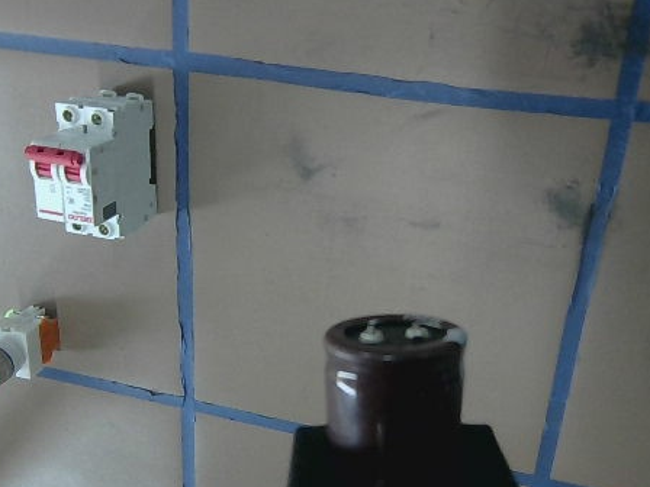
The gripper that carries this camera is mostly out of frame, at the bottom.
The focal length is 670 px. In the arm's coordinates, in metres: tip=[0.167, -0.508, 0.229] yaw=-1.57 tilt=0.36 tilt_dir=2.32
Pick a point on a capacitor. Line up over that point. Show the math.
Capacitor: at (393, 384)
Going straight down, the gripper lands at: (391, 467)
Error right in the image ≈ 0.003 m
Error up in the image ≈ 0.034 m
Image right, in the arm's axes = (cos(yaw), sin(yaw)) = (cos(-1.57), sin(-1.57)) = (0.001, -1.000)
Image up, in the arm's axes = (-sin(yaw), cos(yaw)) = (1.000, 0.001)
Move = error right × image right + error up × image up = 0.003 × (0.001, -1.000) + 0.034 × (1.000, 0.001) = (0.034, -0.003) m
Target = tip + move = (0.167, -0.508) + (0.034, -0.003) = (0.201, -0.511) m
Distance to move = √(0.034² + (-0.003)²) = 0.034 m
Lined up before the move (within 0.02 m)? 0.034 ≥ 0.02, so no
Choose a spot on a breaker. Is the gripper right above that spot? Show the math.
Breaker: at (92, 165)
Going straight down, the gripper lands at: (391, 467)
Error right in the image ≈ -0.190 m
Error up in the image ≈ 0.022 m
Image right, in the arm's axes = (cos(yaw), sin(yaw)) = (cos(-1.57), sin(-1.57)) = (0.001, -1.000)
Image up, in the arm's axes = (-sin(yaw), cos(yaw)) = (1.000, 0.001)
Move = error right × image right + error up × image up = -0.190 × (0.001, -1.000) + 0.022 × (1.000, 0.001) = (0.022, 0.190) m
Target = tip + move = (0.167, -0.508) + (0.022, 0.190) = (0.189, -0.318) m
Distance to move = √(0.022² + 0.190²) = 0.191 m
Lined up (within 0.02 m)? 0.191 ≥ 0.02, so no
